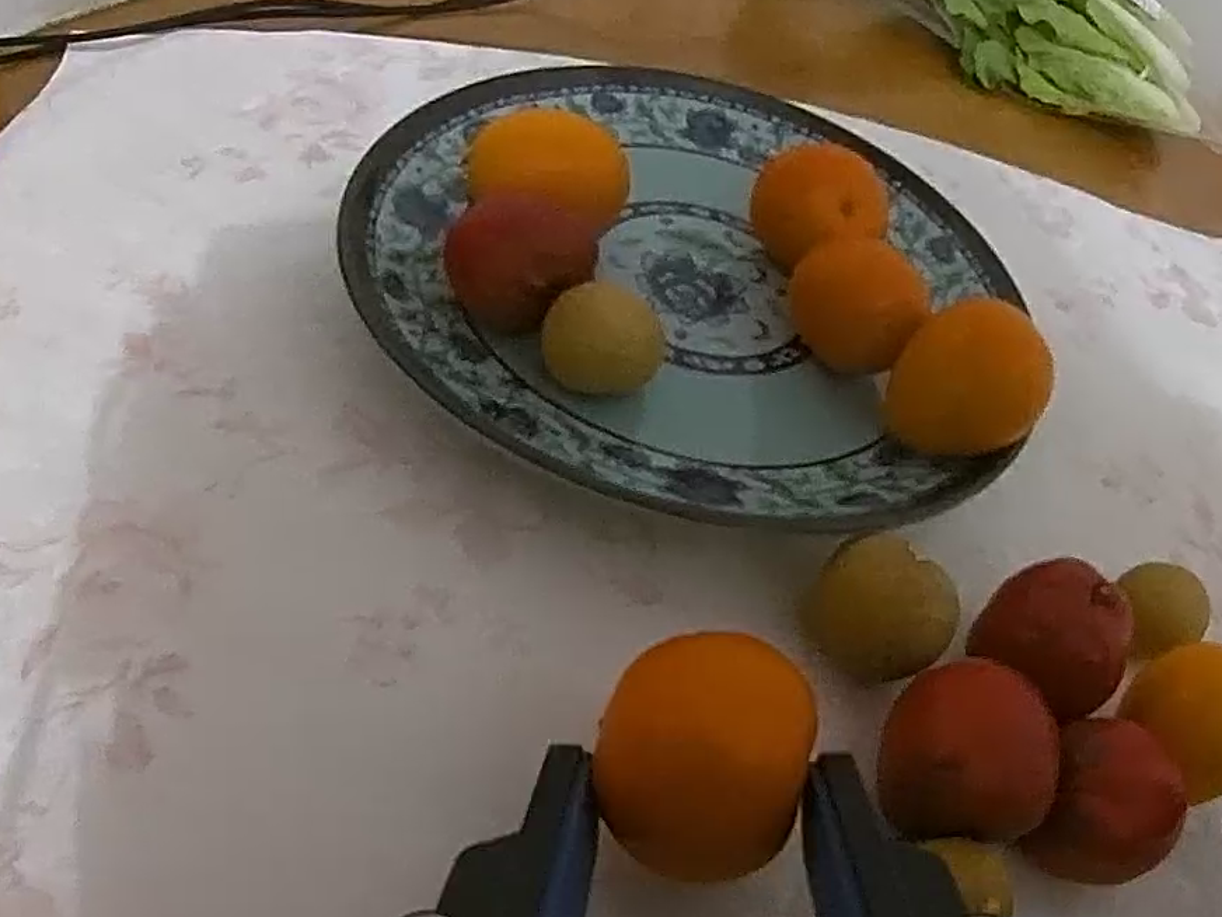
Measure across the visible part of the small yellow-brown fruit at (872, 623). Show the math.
Actual size ≈ 2.5 cm
Endpoints: (838, 669), (923, 558)
Size in pixels = √((923 − 838)² + (669 − 558)²) = 140 px
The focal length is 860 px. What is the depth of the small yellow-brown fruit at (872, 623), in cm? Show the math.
Distance = focal length × actual size ÷ size in pixels = 860 × 2.5 ÷ 140 = 15.4 cm
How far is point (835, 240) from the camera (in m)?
0.189
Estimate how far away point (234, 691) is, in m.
0.127
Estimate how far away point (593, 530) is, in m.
0.164
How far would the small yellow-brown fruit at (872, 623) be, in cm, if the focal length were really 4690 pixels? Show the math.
Distance = focal length × actual size ÷ size in pixels = 4690 × 2.5 ÷ 140 = 83.8 cm
